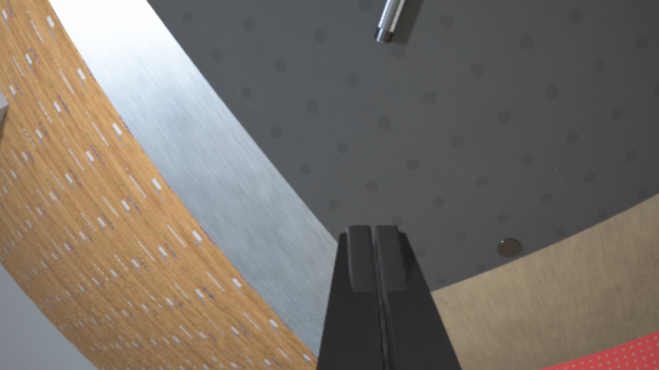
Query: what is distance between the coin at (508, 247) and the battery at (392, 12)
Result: 10.3in
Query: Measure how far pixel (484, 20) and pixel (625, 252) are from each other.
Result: 11.7in
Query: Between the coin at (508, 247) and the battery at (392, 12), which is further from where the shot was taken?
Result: the coin
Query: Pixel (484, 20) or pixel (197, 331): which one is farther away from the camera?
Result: pixel (197, 331)
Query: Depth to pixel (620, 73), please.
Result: 10.6in
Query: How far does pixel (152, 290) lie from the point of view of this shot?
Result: 89.7in
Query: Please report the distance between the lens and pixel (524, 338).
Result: 17.8in
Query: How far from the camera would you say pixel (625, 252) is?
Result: 13.8in
